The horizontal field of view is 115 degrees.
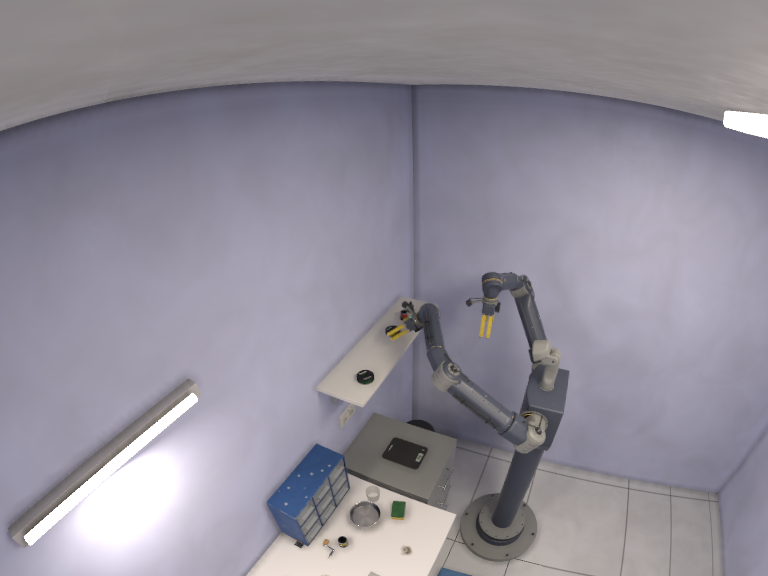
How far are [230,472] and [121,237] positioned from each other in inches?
36.07

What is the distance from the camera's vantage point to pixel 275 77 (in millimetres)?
906

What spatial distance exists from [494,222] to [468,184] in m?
0.258

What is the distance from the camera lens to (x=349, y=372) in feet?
5.668

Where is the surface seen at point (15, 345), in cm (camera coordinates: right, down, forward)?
(-75.9, 11.8, 52.1)

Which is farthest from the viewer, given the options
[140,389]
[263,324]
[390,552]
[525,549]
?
[525,549]

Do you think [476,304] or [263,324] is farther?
[476,304]

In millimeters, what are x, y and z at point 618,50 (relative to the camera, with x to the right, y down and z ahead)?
(303, -307, 362)

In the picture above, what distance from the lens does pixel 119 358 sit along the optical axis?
0.776m

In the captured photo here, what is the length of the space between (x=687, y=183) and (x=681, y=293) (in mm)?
618

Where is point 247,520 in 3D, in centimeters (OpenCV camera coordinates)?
(-56.7, 96.6, 131.7)

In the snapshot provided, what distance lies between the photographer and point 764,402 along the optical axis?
1574mm

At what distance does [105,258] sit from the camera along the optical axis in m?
0.708

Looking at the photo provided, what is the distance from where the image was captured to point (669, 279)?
169.6cm

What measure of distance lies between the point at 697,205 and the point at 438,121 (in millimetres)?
1479

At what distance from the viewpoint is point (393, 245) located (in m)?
2.109

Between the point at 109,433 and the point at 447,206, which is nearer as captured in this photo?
the point at 109,433

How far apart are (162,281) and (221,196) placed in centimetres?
29.4

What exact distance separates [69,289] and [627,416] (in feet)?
9.625

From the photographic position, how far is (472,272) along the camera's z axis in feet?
7.450

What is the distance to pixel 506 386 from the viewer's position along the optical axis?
8.261ft

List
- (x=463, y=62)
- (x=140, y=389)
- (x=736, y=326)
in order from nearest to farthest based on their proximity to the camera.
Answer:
(x=463, y=62) → (x=140, y=389) → (x=736, y=326)
